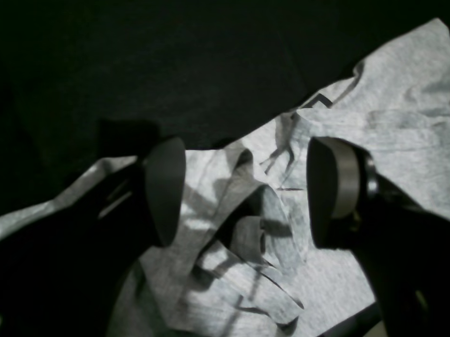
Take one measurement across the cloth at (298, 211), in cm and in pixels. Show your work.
True size ~ 18.1 cm
Endpoints: (255, 130), (354, 314)
Apparent size = sqrt((354 - 255)**2 + (314 - 130)**2) = 209 px
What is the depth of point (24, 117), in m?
0.186
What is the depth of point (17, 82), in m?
0.187
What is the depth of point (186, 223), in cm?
18.1
